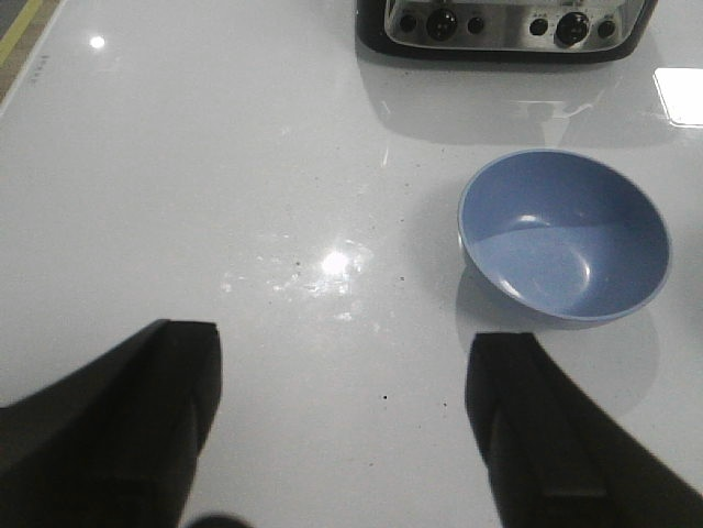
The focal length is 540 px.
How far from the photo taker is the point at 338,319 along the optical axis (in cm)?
37.6

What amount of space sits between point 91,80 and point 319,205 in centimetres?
26.4

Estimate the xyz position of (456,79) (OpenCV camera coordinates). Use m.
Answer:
(0.099, -0.152, 0.516)

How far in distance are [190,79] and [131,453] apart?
0.49 meters

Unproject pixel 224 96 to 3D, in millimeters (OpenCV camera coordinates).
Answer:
(-119, -133, 503)

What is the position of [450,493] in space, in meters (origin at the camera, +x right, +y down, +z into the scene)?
(0.057, 0.148, 0.317)

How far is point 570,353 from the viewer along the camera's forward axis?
0.37 m

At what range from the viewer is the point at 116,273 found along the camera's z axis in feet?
1.30

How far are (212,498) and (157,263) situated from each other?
6.70 inches

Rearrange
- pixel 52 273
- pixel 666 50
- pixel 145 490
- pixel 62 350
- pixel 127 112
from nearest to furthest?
pixel 145 490 < pixel 62 350 < pixel 52 273 < pixel 127 112 < pixel 666 50

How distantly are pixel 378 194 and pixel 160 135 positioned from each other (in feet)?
0.65

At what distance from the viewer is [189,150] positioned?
1.524 ft

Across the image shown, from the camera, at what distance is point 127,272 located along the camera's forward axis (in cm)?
39.6

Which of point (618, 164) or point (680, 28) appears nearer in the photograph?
point (618, 164)

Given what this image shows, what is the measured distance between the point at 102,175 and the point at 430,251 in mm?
275

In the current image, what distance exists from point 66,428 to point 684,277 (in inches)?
16.96

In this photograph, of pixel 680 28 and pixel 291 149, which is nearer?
pixel 291 149

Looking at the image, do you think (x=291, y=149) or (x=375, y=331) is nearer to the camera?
(x=375, y=331)

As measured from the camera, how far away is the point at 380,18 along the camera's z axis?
489mm

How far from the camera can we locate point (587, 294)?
381mm

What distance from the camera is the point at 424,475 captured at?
32.2cm

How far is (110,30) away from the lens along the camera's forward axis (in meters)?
0.56

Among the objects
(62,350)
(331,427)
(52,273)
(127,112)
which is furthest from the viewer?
(127,112)
